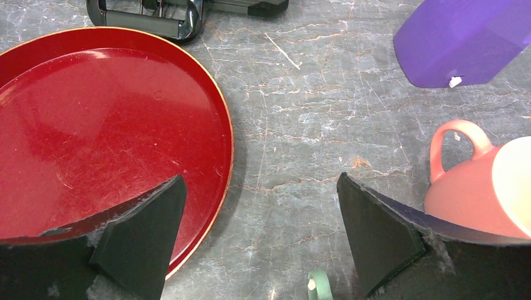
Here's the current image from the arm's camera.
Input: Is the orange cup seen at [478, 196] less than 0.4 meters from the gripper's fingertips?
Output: Yes.
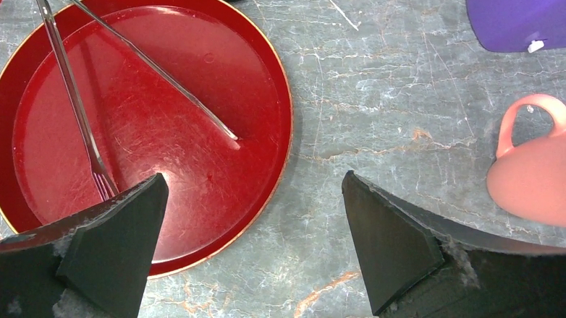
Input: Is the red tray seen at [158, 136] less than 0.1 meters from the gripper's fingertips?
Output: No.
